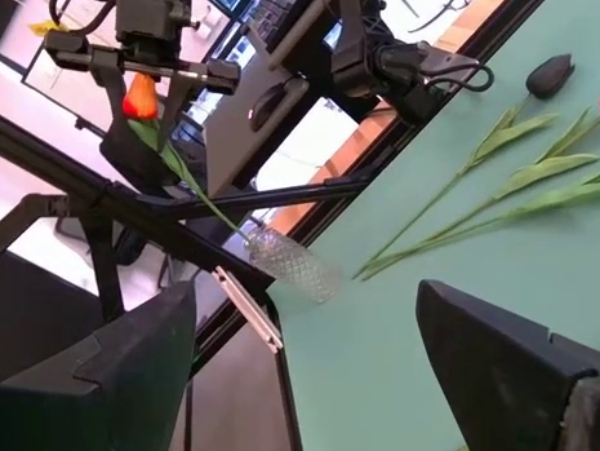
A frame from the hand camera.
(1) What is the distance between the camera and the spot at pixel (x=60, y=348)?
A) 1097mm B) 2129mm
Solution: B
(2) What's the camera's distance to the spot at pixel (x=267, y=27)?
A) 968mm B) 602mm C) 374mm D) 233mm
Solution: A
(3) Depth of the spot at pixel (x=249, y=209) from the viewer?
A) 590mm B) 328mm C) 1910mm D) 1061mm
Solution: A
(4) does the spot at pixel (x=563, y=29) sit further than 800mm away from the lens
A) Yes B) No
Solution: B
(5) The spot at pixel (x=276, y=325) further away than the spot at pixel (x=567, y=331)?
A) No B) Yes
Solution: B
(6) How far is the spot at pixel (x=574, y=375) from where the picture was taken?
A) 63mm B) 139mm C) 669mm D) 304mm
Solution: A
